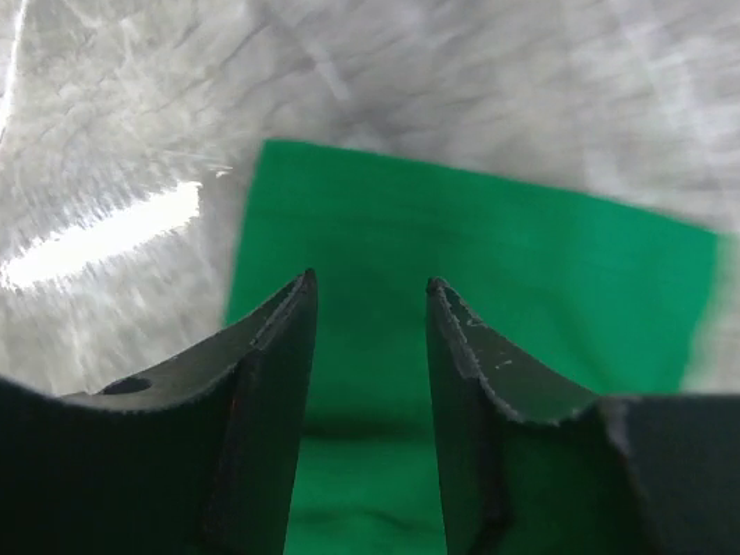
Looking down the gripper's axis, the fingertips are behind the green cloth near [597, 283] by 2.4 cm.
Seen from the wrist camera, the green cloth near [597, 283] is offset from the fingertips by 7.7 cm to the right.
